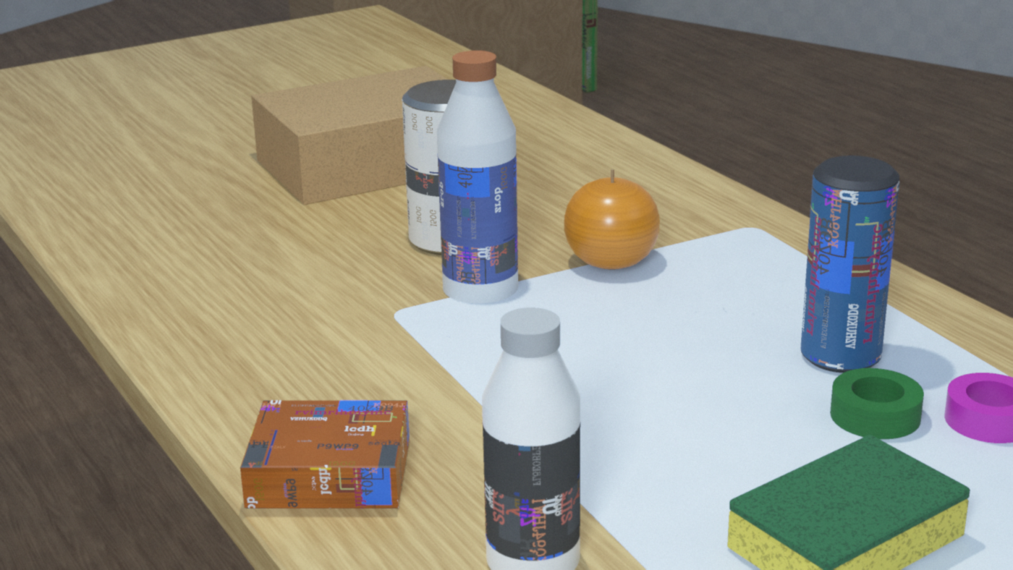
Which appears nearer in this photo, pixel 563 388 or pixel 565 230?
pixel 563 388

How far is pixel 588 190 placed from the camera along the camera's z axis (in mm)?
1133

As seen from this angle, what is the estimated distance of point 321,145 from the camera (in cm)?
126.6

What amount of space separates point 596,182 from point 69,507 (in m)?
1.32

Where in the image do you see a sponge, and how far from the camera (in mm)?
[849,512], 808 mm

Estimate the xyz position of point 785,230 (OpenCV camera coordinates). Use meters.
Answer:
(0.220, -0.043, 1.217)

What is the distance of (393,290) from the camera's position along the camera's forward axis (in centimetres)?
113.1

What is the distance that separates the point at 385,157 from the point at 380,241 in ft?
0.38

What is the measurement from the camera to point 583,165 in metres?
1.35

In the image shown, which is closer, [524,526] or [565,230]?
[524,526]

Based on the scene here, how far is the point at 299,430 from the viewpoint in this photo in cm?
89.8

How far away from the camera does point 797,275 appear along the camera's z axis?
114.1cm

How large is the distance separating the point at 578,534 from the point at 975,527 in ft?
0.73

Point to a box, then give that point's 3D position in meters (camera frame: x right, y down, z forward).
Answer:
(336, 134), at (-0.139, -0.124, 1.269)

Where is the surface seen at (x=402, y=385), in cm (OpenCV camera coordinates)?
(-6.7, 6.5, 100.2)

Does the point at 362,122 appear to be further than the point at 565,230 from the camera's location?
Yes

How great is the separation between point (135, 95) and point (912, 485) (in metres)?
0.97

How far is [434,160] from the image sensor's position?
1147mm

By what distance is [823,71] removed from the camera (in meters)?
3.92
